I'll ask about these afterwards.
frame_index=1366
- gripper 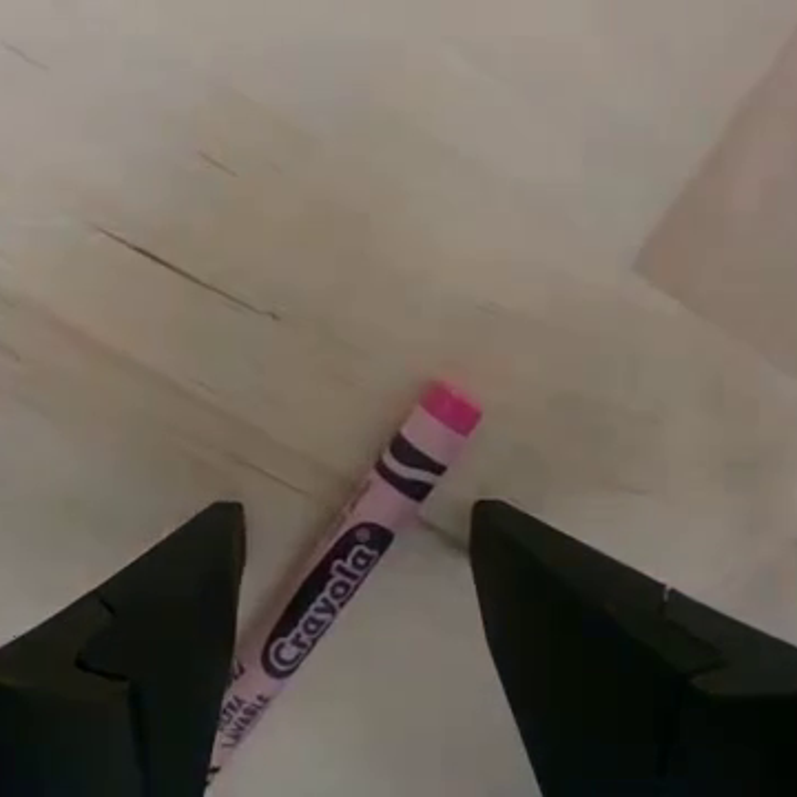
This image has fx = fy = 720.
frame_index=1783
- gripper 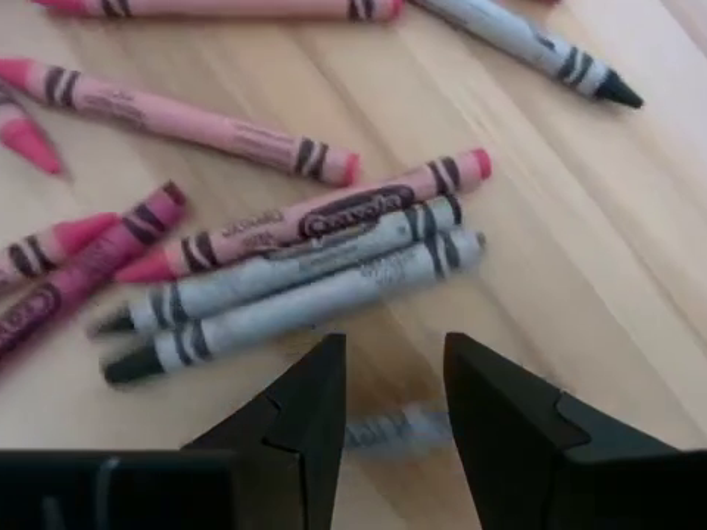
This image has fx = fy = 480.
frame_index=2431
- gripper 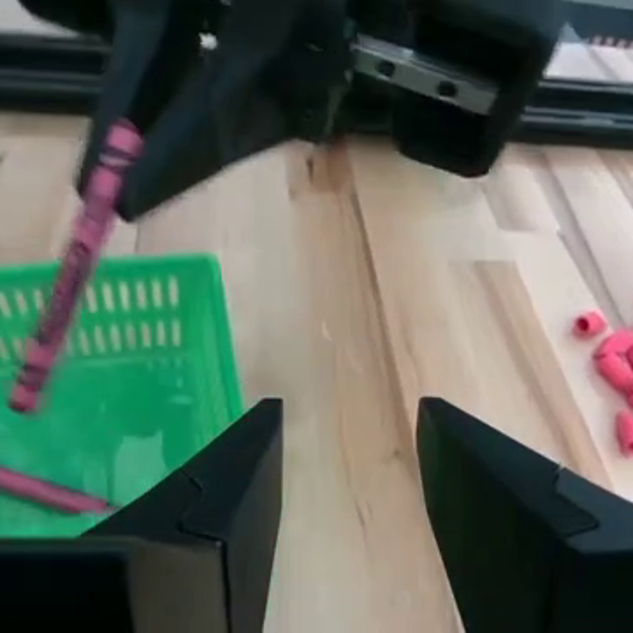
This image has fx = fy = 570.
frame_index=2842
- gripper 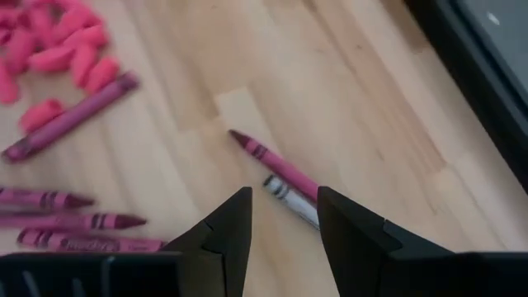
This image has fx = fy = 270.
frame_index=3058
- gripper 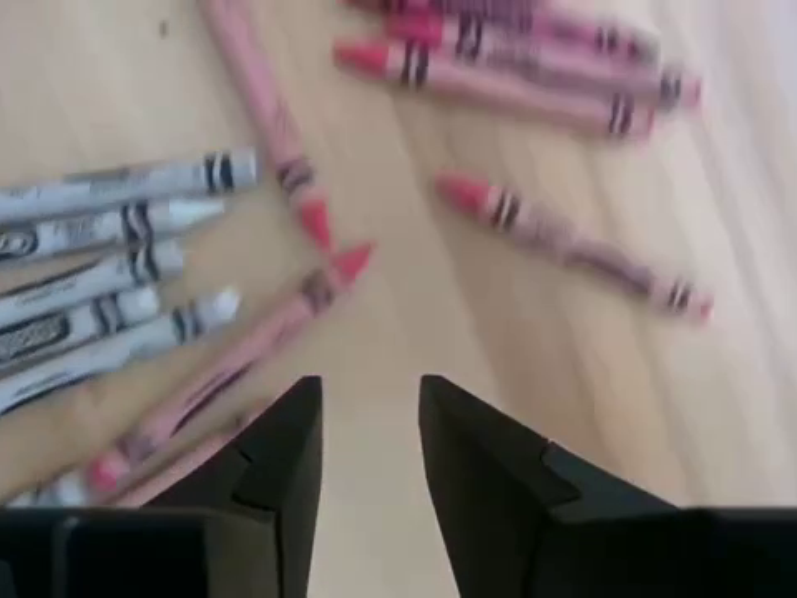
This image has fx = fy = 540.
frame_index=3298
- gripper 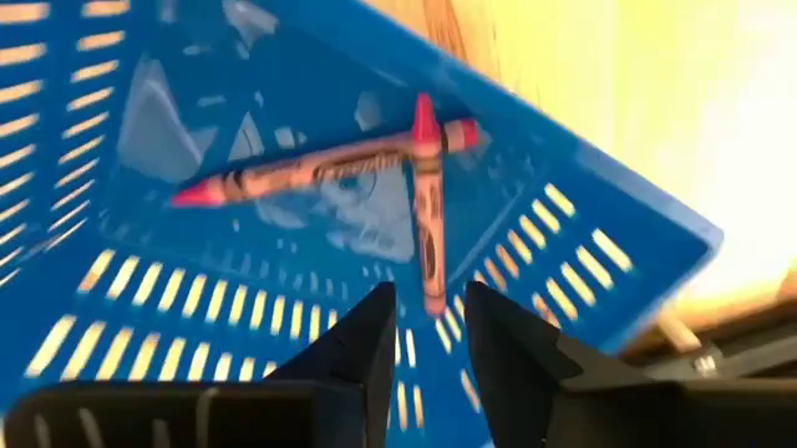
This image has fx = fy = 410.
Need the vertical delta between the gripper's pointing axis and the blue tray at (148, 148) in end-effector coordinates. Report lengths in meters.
0.037 up
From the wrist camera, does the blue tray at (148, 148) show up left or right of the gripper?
left
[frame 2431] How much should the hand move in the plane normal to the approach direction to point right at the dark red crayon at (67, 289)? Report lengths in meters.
0.073 to the left, 0.011 up
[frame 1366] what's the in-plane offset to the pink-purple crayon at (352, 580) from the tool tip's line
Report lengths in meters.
0.003 to the left, 0.003 down
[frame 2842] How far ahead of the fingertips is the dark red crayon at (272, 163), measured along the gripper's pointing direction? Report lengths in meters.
0.046
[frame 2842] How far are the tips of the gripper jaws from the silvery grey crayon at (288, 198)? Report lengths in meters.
0.047
